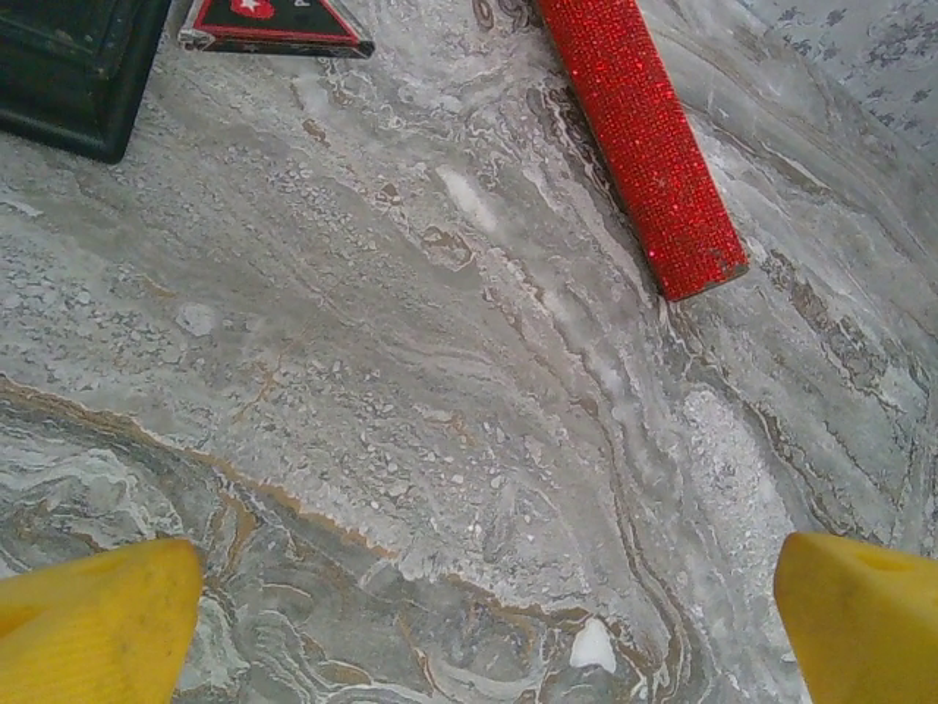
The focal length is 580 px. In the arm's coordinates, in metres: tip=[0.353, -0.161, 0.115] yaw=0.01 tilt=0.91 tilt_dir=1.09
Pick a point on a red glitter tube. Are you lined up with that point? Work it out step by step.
Red glitter tube: pixel (695, 253)
Where the gripper would land if lowered vertically: (318, 557)
Offset right in the image ~ 0.144 m
Offset up in the image ~ 0.125 m
Image right, in the arm's axes = (cos(yaw), sin(yaw)) = (cos(0.01), sin(0.01)) = (1.000, 0.010)
Image up, in the arm's axes = (-sin(yaw), cos(yaw)) = (-0.010, 1.000)
Move = offset right * image right + offset up * image up = 0.144 * (1.000, 0.010) + 0.125 * (-0.010, 1.000) = (0.143, 0.126) m
Target = tip + move = (0.353, -0.161) + (0.143, 0.126) = (0.496, -0.035) m
Distance to move = sqrt(0.143**2 + 0.126**2) = 0.191 m
Lined up (within 0.02 m)? 0.191 >= 0.02, so no
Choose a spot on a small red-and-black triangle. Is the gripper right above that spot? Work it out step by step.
Small red-and-black triangle: pixel (314, 28)
Where the gripper would land if lowered vertically: (318, 557)
Offset right in the image ~ -0.021 m
Offset up in the image ~ 0.183 m
Image right, in the arm's axes = (cos(yaw), sin(yaw)) = (cos(0.01), sin(0.01)) = (1.000, 0.010)
Image up, in the arm's axes = (-sin(yaw), cos(yaw)) = (-0.010, 1.000)
Move = offset right * image right + offset up * image up = -0.021 * (1.000, 0.010) + 0.183 * (-0.010, 1.000) = (-0.023, 0.183) m
Target = tip + move = (0.353, -0.161) + (-0.023, 0.183) = (0.330, 0.022) m
Distance to move = sqrt((-0.023)**2 + 0.183**2) = 0.184 m
Lined up (within 0.02 m)? 0.184 >= 0.02, so no
